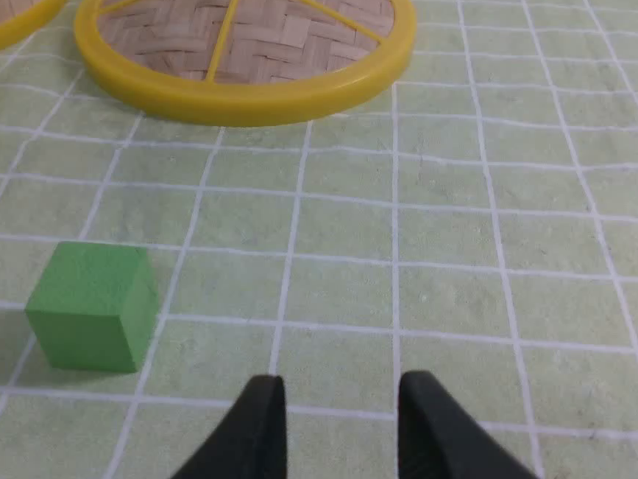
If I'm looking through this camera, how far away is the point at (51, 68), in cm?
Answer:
41.4 centimeters
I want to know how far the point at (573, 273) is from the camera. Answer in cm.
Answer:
29.9 centimeters
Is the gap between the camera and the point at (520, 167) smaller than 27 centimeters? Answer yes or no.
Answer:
no
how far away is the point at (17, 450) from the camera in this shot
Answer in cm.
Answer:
23.0 centimeters
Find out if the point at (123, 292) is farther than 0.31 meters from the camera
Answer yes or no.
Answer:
no
